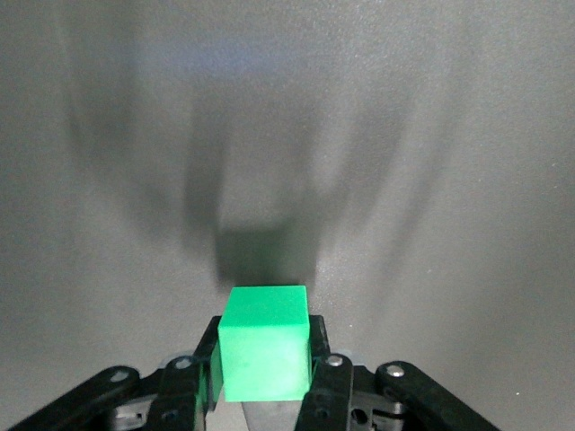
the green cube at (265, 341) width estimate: 4 cm
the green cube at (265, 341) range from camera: 14 cm
